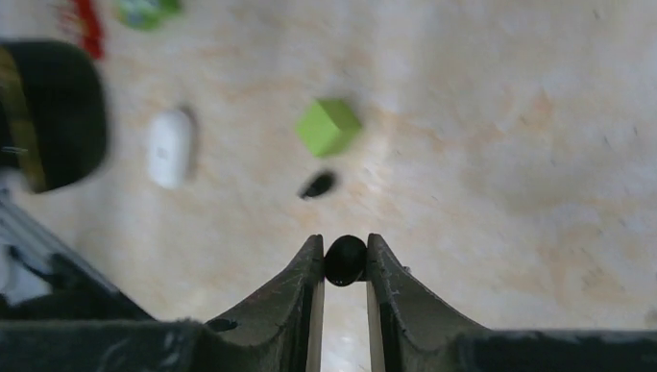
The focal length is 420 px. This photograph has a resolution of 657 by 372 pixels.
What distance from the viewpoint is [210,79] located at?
329 mm

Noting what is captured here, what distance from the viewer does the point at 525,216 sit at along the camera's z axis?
198 millimetres

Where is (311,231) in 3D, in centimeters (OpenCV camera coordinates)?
(-1.1, 3.1, 28.7)

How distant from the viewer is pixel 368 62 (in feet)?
0.790

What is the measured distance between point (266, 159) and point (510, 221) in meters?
0.173

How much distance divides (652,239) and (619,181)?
0.093 feet

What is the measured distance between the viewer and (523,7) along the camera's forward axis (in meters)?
0.186

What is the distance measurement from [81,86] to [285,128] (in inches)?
6.10

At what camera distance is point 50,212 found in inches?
22.14

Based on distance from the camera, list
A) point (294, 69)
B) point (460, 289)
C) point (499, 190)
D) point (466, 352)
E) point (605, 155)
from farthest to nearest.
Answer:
point (294, 69) → point (460, 289) → point (499, 190) → point (605, 155) → point (466, 352)

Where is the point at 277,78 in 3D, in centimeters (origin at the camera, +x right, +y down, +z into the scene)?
(-3.4, -7.3, 28.6)

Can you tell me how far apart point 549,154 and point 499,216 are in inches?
1.55

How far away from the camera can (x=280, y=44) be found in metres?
0.280

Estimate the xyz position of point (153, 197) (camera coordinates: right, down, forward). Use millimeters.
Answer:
(-165, 11, 406)

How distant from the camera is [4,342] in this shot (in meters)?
0.034

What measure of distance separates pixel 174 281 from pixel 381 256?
0.335 metres

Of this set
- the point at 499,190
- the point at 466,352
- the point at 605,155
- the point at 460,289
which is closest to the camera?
the point at 466,352

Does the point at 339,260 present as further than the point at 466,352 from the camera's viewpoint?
Yes

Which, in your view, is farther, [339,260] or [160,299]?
[160,299]

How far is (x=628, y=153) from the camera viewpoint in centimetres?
16.8

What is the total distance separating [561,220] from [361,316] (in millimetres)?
139

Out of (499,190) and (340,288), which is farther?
(340,288)

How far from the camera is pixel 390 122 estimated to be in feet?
0.779
